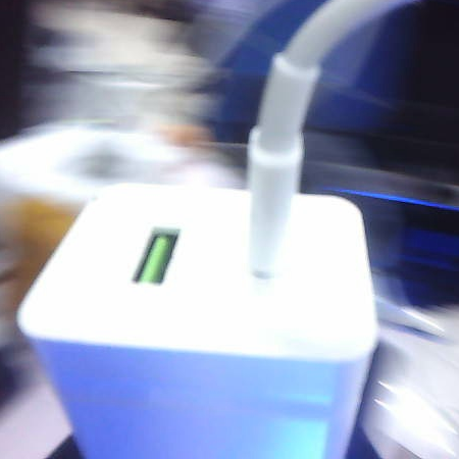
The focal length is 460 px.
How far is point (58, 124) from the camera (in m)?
0.61
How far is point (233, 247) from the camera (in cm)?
6.6
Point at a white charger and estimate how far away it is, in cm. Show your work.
Pixel: (208, 326)
Opposite edges: (18, 322), (375, 322)
Apparent size = 375 - 18 = 357 px
Actual size: about 4.4 cm
Distance = focal length * actual size / apparent size = 460 * 4.4 / 357 = 5.7 cm
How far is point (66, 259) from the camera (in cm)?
6.5
